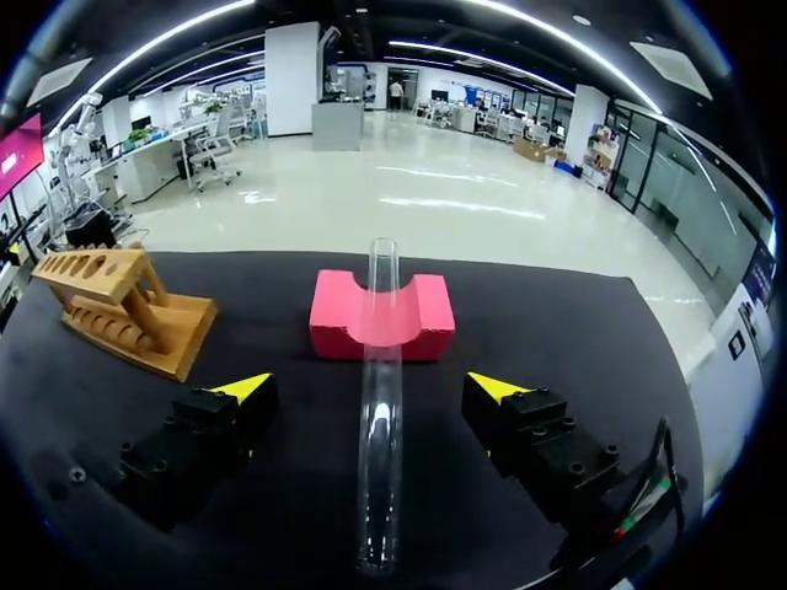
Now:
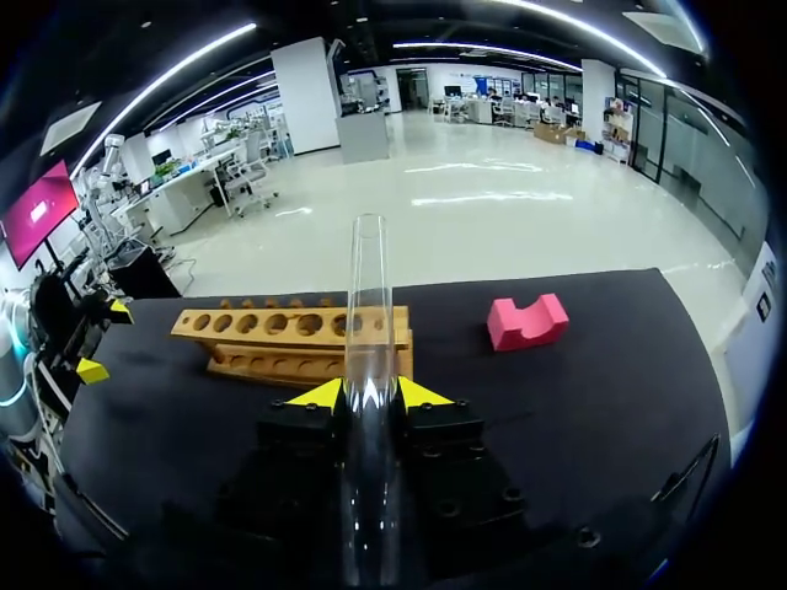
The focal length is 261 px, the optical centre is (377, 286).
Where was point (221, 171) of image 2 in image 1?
[190, 143]
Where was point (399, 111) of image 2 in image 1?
[383, 108]
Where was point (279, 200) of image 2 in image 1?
[241, 180]
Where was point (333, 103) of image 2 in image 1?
[315, 90]
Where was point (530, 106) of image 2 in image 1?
[515, 121]
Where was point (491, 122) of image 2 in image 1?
[472, 131]
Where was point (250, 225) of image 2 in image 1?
[208, 201]
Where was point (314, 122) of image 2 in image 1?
[293, 106]
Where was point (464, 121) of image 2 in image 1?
[445, 126]
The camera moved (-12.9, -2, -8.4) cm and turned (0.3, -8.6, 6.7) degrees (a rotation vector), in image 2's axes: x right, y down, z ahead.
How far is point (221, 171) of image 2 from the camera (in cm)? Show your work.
Match in image 1: (190, 143)
Lens distortion: too large to triangulate
Depth ≈ 264.9 cm
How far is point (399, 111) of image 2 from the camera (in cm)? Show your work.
Match in image 1: (383, 108)
Lens distortion: too large to triangulate
Depth ≈ 529.7 cm
